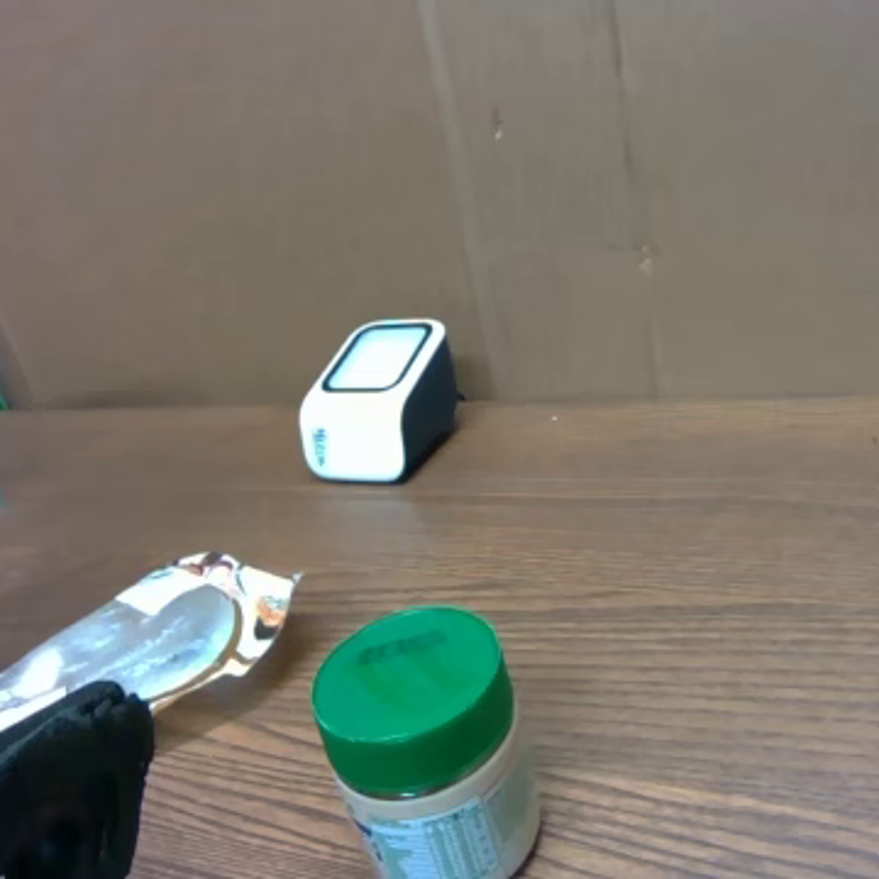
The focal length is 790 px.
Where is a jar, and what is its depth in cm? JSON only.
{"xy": [413, 697], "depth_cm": 25.5}
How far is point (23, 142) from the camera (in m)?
0.766
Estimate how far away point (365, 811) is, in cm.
25.5
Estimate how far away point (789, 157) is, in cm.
54.1
